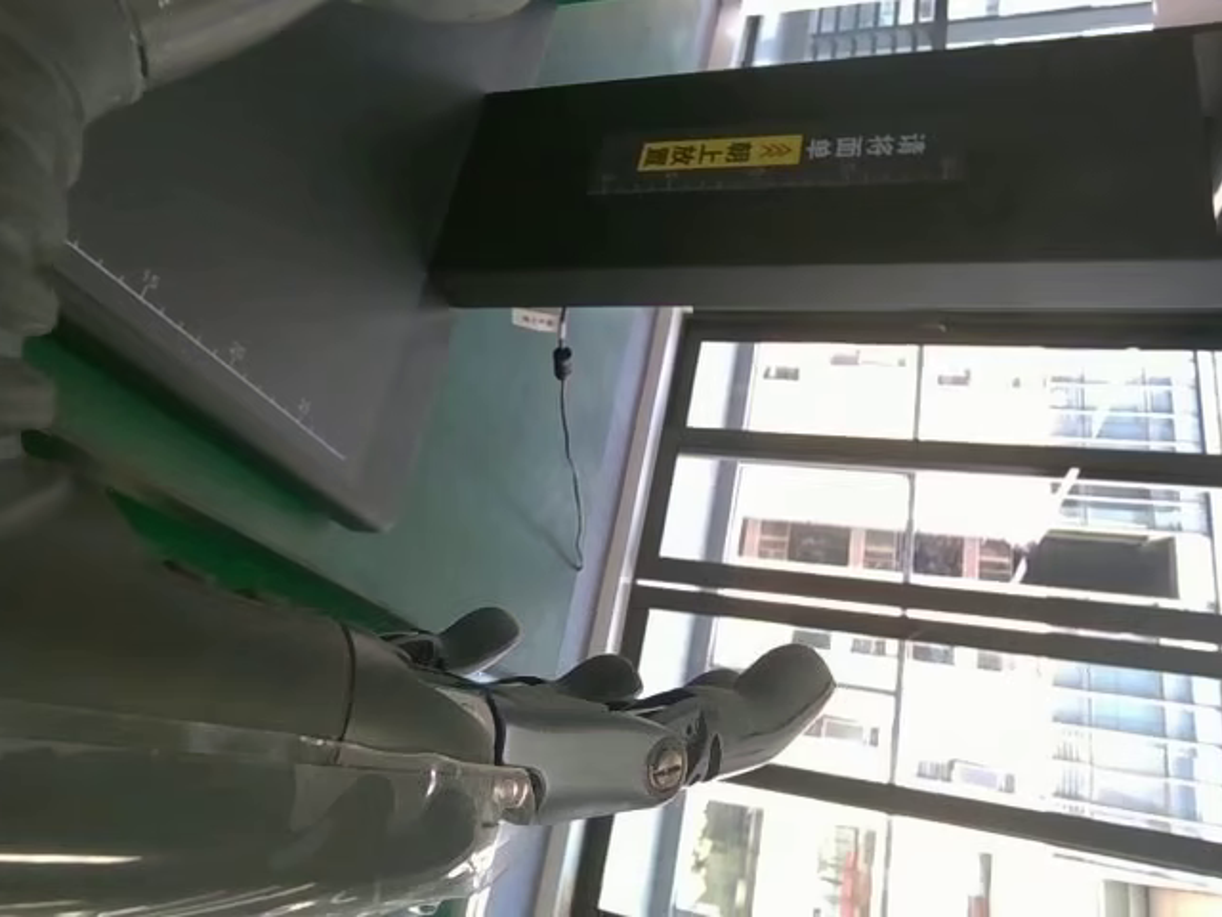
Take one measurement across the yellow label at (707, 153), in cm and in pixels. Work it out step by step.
True size ≈ 9.1 cm
Edge pixels: (640, 157), (800, 149)
Apparent size = √((800 − 640)² + (157 − 149)²) = 160 px
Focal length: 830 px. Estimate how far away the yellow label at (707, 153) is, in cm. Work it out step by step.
Depth = focal length × true size / apparent size = 830 × 9.1 / 160 = 47.2 cm
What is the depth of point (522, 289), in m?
0.489
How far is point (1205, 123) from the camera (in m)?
0.376
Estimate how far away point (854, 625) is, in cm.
287.8
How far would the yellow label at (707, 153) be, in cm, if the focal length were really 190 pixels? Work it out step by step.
Depth = focal length × true size / apparent size = 190 × 9.1 / 160 = 10.8 cm
